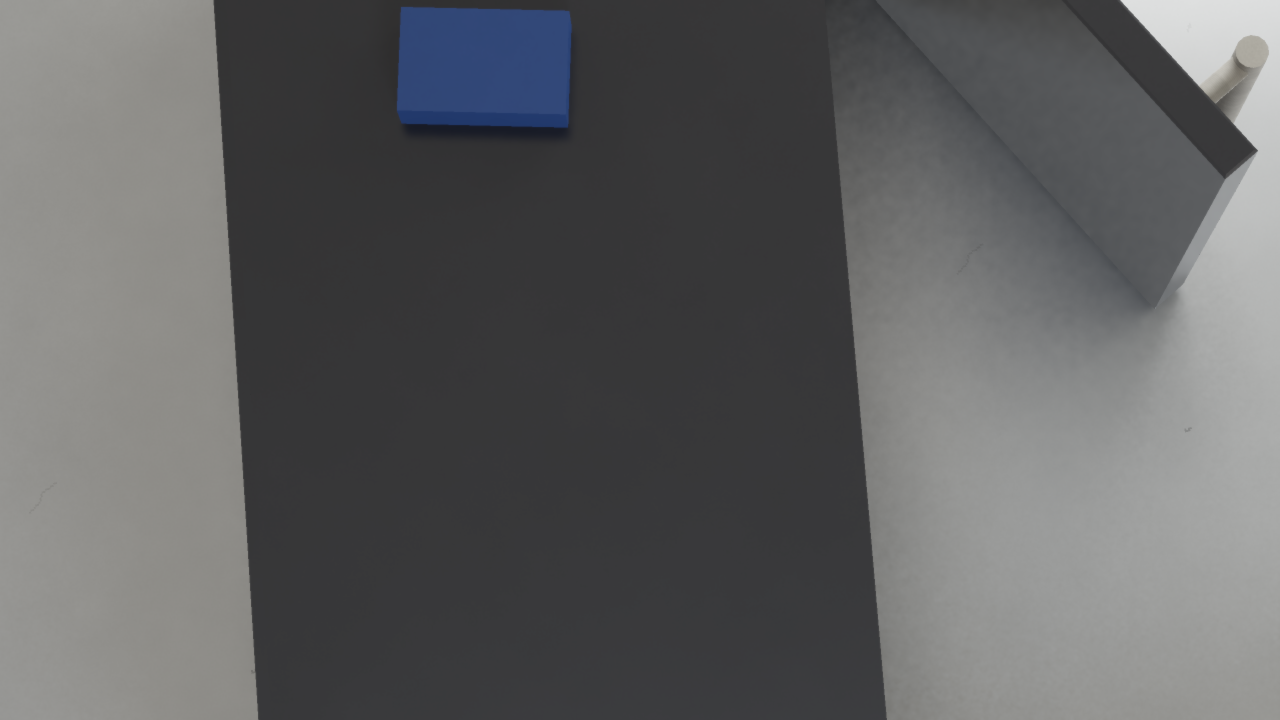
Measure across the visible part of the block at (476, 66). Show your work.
Real size ≈ 5.3 cm
Edge pixels: (399, 65), (569, 69)
Size in pixels = √((569 − 399)² + (69 − 65)²) = 170 px
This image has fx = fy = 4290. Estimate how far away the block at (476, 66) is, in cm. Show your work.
Depth = focal length × real size / size in pixels = 4290 × 5.3 / 170 = 133.7 cm
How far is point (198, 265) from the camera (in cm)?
159.2
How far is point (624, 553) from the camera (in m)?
1.333
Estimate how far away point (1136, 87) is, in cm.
135.9
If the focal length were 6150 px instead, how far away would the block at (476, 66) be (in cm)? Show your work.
Depth = focal length × real size / size in pixels = 6150 × 5.3 / 170 = 191.7 cm
